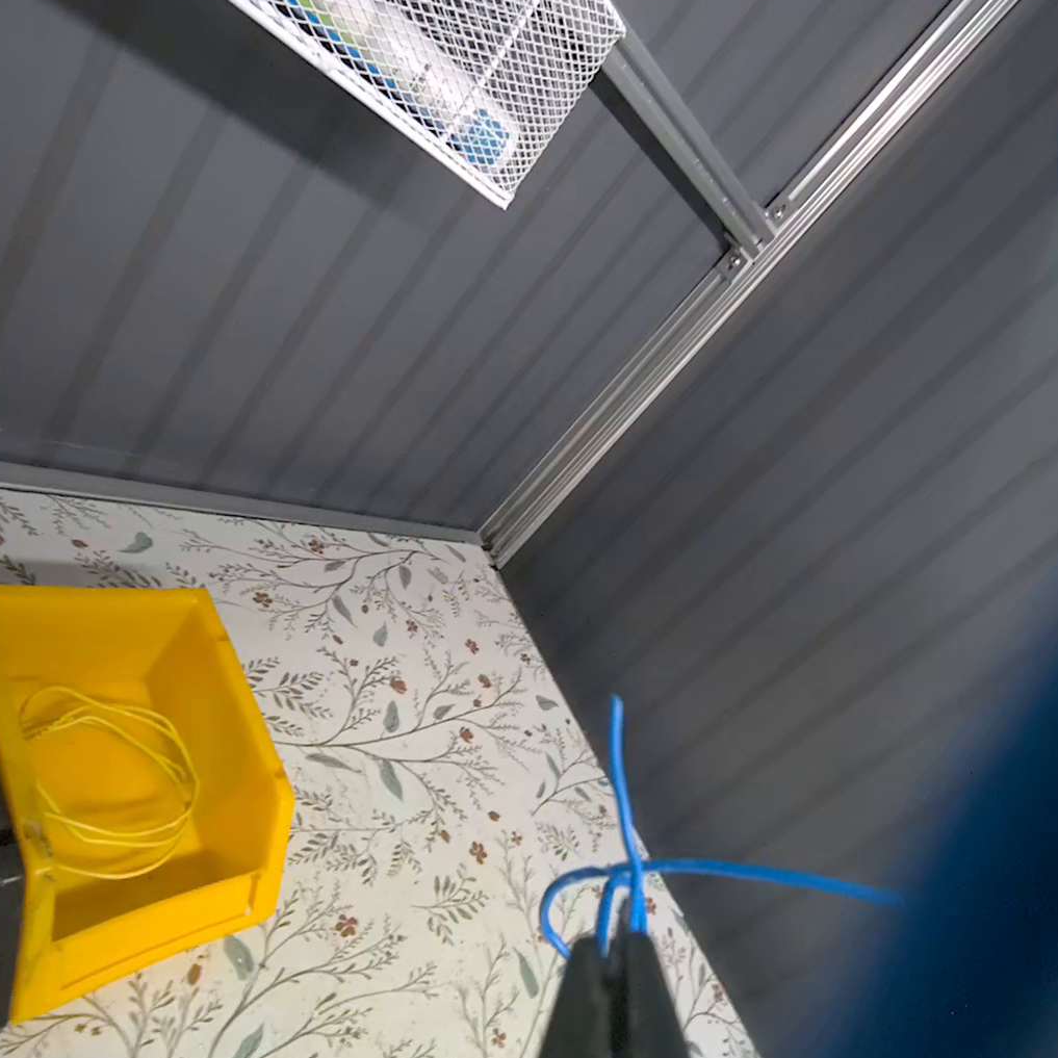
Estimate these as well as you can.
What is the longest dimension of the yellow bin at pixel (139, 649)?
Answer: 182 mm.
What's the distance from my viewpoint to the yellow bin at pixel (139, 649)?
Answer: 424 mm.
